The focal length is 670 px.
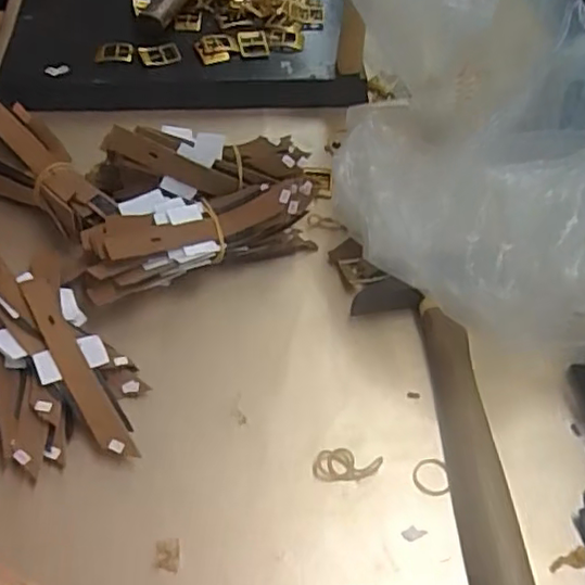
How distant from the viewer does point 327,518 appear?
340mm

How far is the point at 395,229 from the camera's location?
1.235ft

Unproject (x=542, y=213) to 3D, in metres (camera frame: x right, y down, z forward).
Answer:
(0.129, -0.041, 0.355)

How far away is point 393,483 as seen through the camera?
355 millimetres

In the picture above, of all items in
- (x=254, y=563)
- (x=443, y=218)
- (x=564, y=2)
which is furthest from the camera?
(x=564, y=2)

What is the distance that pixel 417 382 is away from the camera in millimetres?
393

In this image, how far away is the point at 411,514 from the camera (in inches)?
13.53

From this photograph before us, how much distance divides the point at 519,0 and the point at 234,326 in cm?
31.3

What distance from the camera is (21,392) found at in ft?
1.196

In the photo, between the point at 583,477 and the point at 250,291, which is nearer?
the point at 583,477

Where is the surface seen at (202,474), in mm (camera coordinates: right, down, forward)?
(-48, 96, 350)

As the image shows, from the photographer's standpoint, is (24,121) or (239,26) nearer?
(24,121)

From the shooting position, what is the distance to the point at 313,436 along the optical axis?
1.201 feet

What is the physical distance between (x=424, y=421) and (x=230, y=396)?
10.9 centimetres

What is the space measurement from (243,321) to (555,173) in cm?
19.3

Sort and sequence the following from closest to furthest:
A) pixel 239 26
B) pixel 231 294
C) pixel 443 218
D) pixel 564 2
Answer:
pixel 443 218 → pixel 231 294 → pixel 564 2 → pixel 239 26

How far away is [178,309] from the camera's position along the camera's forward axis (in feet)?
1.351

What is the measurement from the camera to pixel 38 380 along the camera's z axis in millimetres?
358

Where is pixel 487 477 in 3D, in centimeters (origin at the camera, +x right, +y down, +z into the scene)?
(10.1, 9.6, 35.6)

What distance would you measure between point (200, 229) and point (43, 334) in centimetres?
11.3

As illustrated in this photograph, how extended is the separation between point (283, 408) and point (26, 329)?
15.3 centimetres

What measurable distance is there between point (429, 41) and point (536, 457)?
0.341m

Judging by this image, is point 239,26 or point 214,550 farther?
point 239,26
